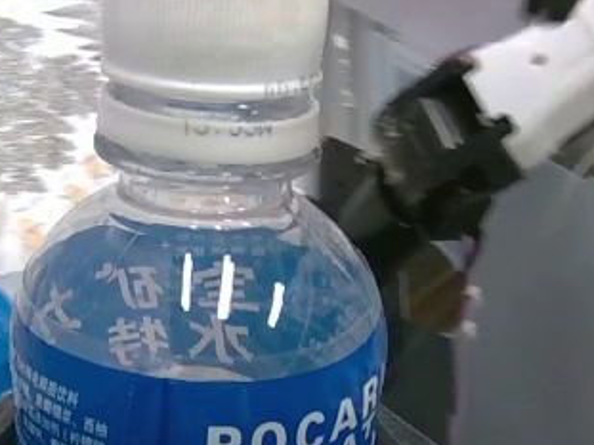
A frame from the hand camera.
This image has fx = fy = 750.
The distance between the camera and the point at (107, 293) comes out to 100 millimetres.
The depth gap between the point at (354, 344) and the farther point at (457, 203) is 353 millimetres.
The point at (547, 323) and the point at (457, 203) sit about 229 millimetres from each other.
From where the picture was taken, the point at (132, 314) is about 98 millimetres away.
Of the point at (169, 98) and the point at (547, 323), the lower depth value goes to the point at (169, 98).
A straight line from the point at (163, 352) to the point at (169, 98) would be 32 millimetres long.
